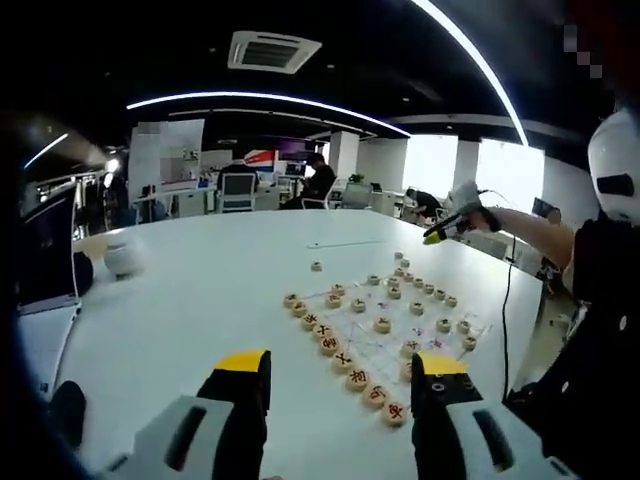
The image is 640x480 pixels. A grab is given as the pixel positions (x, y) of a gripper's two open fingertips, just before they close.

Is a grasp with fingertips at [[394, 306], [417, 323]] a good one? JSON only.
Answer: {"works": false, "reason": "misses"}

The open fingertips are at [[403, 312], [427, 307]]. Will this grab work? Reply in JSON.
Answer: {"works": true}

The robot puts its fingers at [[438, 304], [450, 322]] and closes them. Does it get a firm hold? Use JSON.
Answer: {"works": false, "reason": "misses"}

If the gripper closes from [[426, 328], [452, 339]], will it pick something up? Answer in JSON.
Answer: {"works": false, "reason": "misses"}

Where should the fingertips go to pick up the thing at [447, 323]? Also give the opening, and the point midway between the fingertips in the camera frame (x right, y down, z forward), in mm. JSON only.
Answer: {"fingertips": [[430, 321], [455, 331]], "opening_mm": 49, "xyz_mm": [180, 114, 309]}

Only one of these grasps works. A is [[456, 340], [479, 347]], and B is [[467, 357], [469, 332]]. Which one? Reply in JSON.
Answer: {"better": "A", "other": "blocked"}

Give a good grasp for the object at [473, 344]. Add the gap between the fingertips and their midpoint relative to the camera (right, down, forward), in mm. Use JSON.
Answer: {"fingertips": [[457, 337], [479, 350]], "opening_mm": 47, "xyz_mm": [210, 135, 266]}

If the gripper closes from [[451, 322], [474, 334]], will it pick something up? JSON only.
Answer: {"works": true}

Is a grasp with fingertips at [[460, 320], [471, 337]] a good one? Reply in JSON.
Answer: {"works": true}

